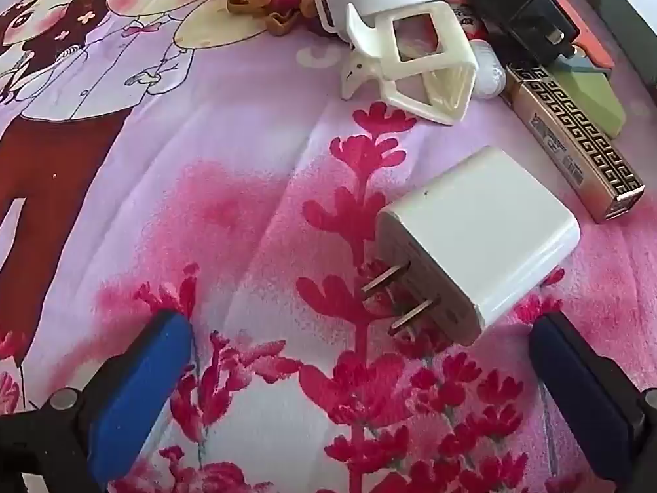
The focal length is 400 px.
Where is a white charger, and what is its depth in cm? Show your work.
Location: (481, 235)
Edge pixels: (409, 192), (511, 306)
Size in the image = sqrt((511 - 409)^2 + (306 - 192)^2) = 153 px
True size ≈ 3.9 cm
Distance from the camera = focal length * true size / size in the image = 400 * 3.9 / 153 = 10.2 cm
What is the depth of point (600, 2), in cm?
20.1
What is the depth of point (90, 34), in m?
0.198
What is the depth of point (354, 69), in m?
0.146
